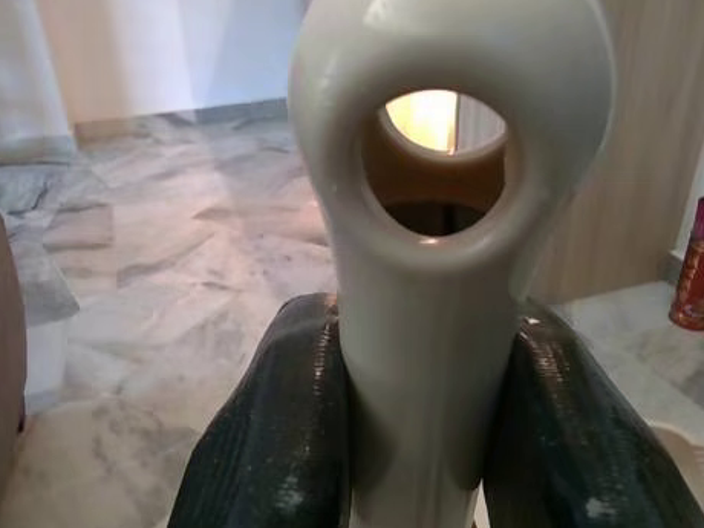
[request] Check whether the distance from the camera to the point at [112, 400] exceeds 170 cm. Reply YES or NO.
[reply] NO
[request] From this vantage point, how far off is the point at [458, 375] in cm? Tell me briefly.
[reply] 6.7 cm.
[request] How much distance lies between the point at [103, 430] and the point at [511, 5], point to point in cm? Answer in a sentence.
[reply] They're about 128.6 cm apart.
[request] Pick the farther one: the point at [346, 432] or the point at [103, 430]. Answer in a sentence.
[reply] My answer is the point at [103, 430].
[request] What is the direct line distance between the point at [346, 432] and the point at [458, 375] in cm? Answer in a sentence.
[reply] I get 1.5 cm.
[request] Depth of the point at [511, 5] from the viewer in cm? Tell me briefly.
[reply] 7.1 cm or so.
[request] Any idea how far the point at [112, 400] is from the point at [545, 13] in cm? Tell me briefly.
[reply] Approximately 135.2 cm.
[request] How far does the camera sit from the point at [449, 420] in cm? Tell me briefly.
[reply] About 7.1 cm from the camera.
